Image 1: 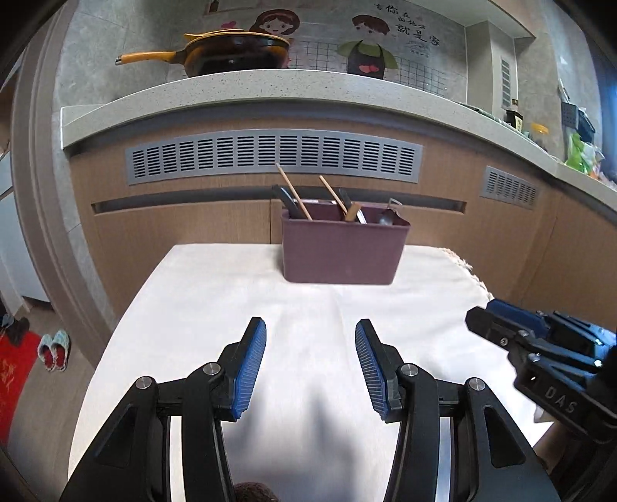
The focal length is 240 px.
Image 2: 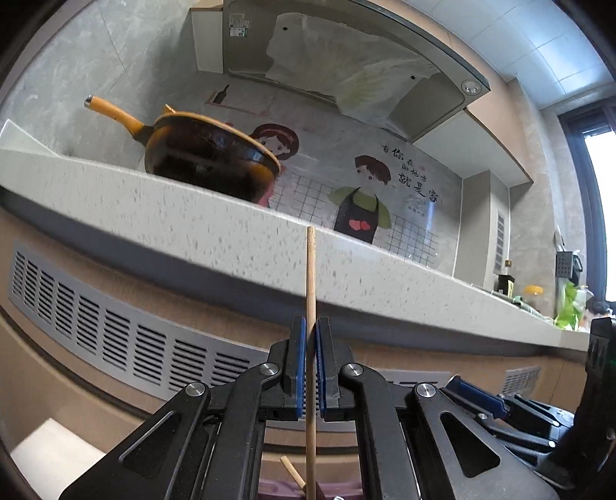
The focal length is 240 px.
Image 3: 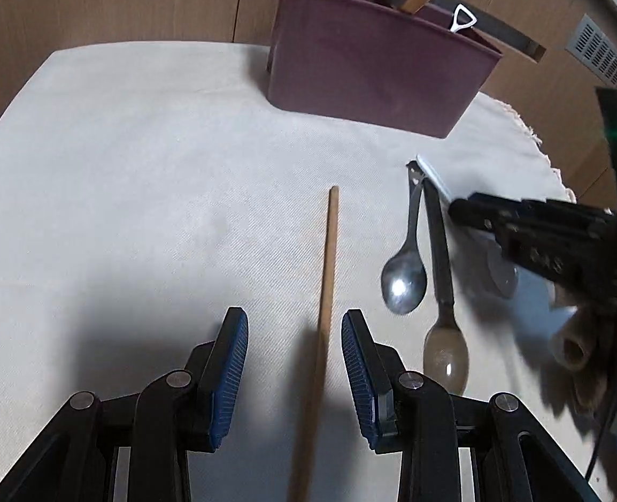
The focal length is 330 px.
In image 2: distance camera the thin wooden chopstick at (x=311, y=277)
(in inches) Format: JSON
{"estimate_in": 5.4}
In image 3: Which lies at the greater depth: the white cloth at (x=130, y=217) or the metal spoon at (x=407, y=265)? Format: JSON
{"estimate": "metal spoon"}
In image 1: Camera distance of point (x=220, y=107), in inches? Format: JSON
{"estimate_in": 12.9}
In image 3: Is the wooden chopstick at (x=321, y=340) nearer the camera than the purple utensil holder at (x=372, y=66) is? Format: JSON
{"estimate": true}
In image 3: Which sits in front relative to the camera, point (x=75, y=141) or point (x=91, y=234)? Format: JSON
{"estimate": "point (x=91, y=234)"}
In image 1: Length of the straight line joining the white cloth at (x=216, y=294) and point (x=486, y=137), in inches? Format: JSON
{"estimate_in": 23.8}
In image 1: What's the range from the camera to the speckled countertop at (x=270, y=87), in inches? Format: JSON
{"estimate_in": 11.8}
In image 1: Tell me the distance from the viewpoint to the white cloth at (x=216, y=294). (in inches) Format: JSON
{"estimate_in": 12.9}
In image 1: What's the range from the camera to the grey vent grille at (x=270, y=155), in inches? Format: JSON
{"estimate_in": 15.1}
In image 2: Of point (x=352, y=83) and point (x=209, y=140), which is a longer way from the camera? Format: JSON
{"estimate": "point (x=352, y=83)"}
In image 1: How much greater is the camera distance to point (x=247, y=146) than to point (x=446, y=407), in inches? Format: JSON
{"estimate_in": 12.1}
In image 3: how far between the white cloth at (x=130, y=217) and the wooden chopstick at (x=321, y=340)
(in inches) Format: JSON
{"estimate_in": 4.8}
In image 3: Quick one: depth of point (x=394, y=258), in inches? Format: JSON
{"estimate_in": 7.7}
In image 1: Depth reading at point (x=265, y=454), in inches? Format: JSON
{"estimate_in": 5.9}
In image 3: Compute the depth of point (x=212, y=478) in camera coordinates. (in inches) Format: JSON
{"estimate_in": 4.4}
